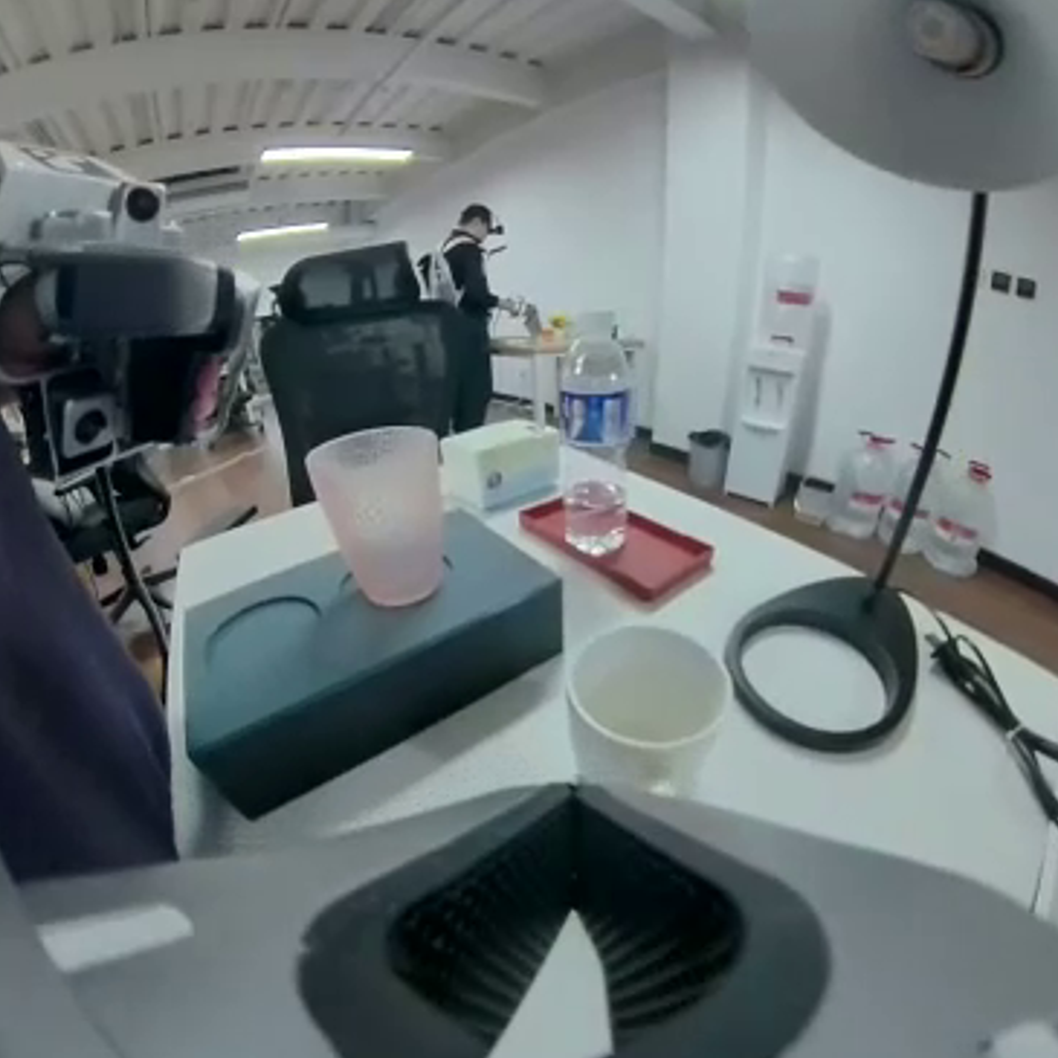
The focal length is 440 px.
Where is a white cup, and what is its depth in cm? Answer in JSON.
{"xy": [647, 708], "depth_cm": 25.3}
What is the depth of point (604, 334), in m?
0.340
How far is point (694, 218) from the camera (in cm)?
209.2
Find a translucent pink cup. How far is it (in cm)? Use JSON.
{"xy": [381, 517], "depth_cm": 23.5}
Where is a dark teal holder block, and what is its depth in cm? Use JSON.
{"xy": [442, 636], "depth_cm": 25.0}
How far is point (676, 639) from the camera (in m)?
0.233
